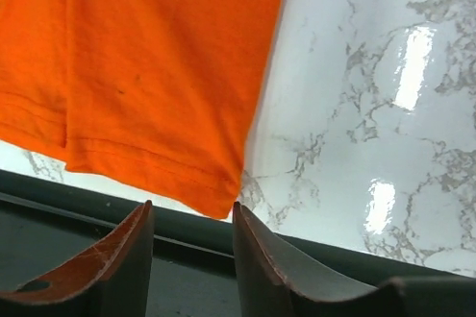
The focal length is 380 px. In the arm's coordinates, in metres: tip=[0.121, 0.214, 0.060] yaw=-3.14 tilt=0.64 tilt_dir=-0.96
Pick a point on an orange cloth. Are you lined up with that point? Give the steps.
Orange cloth: at (107, 49)
Going straight down, the gripper lands at: (226, 174)
Error right in the picture ≈ -0.065 m
Error up in the picture ≈ 0.058 m
Picture right, in the arm's axes = (cos(yaw), sin(yaw)) = (cos(-3.14), sin(-3.14)) = (-1.000, -0.002)
Picture up, in the arm's axes = (-sin(yaw), cos(yaw)) = (0.002, -1.000)
Move = error right × picture right + error up × picture up = -0.065 × (-1.000, -0.002) + 0.058 × (0.002, -1.000) = (0.065, -0.058) m
Target = tip + move = (0.121, 0.214) + (0.065, -0.058) = (0.186, 0.156) m
Length of the move = √(0.065² + (-0.058)²) = 0.087 m
Lined up (within 0.02 m)? 0.087 ≥ 0.02, so no
